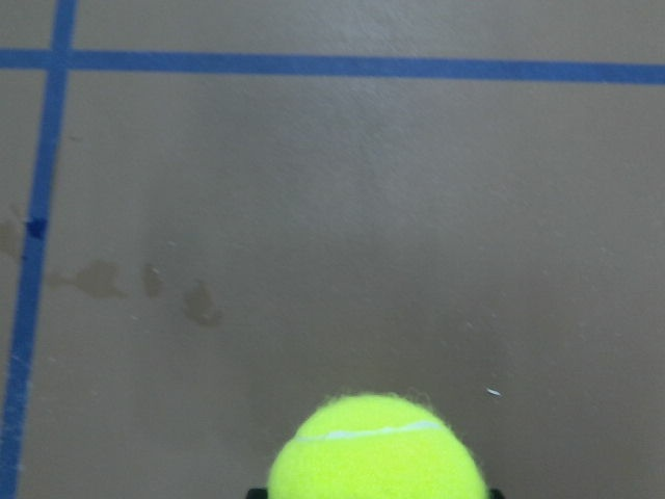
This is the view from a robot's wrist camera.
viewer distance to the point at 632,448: 20 cm
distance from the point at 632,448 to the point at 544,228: 10 cm
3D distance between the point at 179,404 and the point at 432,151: 16 cm
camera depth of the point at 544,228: 21 cm
